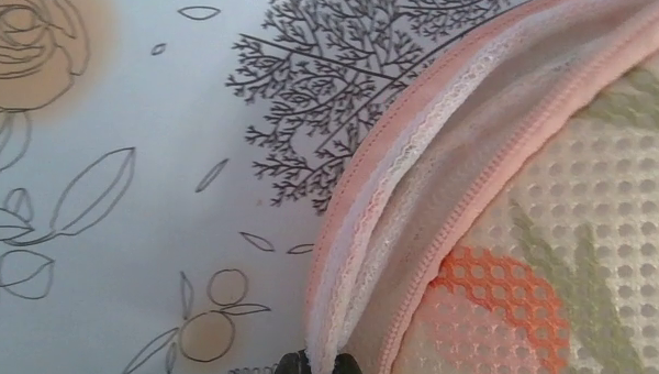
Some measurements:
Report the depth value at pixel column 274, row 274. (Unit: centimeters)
10.2
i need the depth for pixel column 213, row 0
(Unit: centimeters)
9.5
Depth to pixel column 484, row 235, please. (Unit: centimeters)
11.5
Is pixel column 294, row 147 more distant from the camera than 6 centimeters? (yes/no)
Yes.
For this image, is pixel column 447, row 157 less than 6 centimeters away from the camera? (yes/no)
No.
